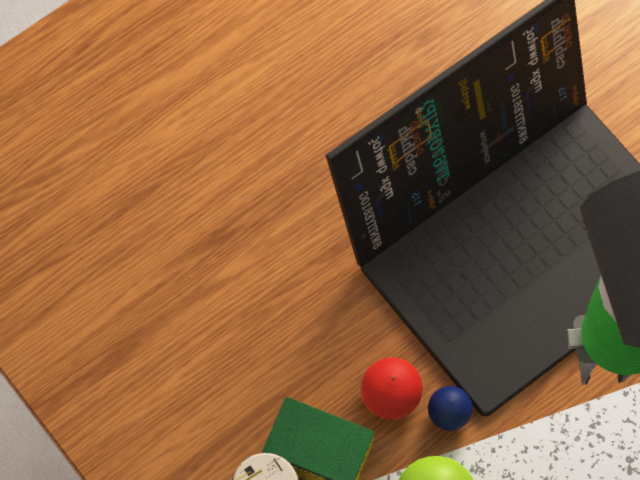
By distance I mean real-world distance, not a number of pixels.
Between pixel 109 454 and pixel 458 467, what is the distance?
0.352m

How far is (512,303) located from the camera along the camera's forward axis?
211.7 cm

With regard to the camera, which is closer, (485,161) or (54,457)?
(485,161)

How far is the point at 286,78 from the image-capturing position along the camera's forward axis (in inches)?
87.39

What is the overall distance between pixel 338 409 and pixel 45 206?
378mm

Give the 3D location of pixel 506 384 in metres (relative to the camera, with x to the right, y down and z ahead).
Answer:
(0.189, 0.146, 2.085)

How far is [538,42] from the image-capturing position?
2.071 meters

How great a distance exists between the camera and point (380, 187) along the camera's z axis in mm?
2060

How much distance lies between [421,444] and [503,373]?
111mm

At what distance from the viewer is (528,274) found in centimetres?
212.7

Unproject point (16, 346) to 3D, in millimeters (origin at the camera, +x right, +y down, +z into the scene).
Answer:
(-310, 109, 2108)

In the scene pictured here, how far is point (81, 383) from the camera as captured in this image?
2.094 m

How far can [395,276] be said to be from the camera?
2.125m

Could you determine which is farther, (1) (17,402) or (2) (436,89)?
(1) (17,402)

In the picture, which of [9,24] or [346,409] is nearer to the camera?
[346,409]

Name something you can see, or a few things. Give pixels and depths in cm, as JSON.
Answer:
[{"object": "laptop", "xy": [486, 205], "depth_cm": 215.6}]

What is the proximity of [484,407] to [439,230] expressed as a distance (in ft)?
0.641

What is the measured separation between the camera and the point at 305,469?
2.023m
